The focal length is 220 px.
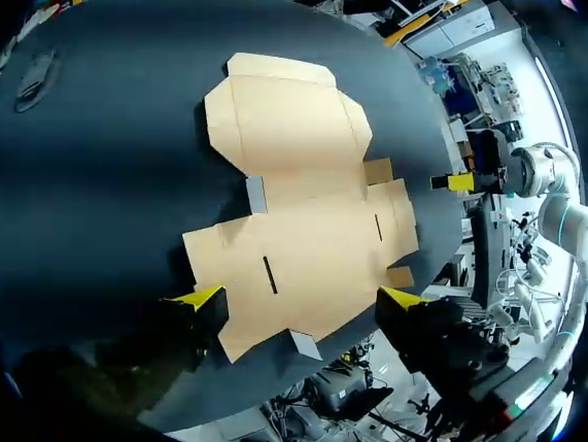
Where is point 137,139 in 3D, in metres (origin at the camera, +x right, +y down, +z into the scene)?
(-0.162, -0.081, 0.169)

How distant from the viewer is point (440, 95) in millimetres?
2872

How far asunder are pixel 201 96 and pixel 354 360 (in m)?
1.544

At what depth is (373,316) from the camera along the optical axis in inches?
12.23

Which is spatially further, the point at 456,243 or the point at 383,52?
the point at 456,243

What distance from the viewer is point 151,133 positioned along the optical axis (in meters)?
0.178

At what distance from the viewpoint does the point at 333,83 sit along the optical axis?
31.0 centimetres

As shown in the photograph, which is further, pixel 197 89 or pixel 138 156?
pixel 197 89

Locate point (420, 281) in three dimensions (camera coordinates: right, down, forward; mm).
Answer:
(267, 133, 394)

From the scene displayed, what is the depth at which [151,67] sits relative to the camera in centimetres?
17.2

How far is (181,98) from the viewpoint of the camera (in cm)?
19.4

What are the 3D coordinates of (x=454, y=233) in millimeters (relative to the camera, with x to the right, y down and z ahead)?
(482, 43, 525)

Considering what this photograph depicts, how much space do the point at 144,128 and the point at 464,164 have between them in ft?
14.493

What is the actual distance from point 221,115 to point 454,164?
3528 mm

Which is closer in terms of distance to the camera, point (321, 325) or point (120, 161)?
point (120, 161)

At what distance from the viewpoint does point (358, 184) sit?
31.3 centimetres

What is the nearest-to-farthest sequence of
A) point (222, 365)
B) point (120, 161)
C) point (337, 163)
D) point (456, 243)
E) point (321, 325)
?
1. point (120, 161)
2. point (222, 365)
3. point (321, 325)
4. point (337, 163)
5. point (456, 243)

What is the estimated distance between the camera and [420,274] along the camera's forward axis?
395 mm

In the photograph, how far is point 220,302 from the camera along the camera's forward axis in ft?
0.321

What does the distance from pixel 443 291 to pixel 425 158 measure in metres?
1.312

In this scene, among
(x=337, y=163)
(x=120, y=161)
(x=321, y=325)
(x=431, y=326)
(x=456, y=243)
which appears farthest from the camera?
(x=456, y=243)

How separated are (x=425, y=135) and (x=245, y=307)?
1.915 feet

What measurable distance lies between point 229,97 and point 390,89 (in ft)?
1.325
